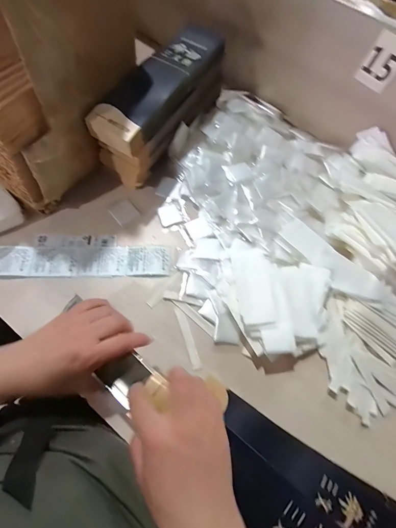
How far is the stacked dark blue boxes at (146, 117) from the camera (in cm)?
49.4
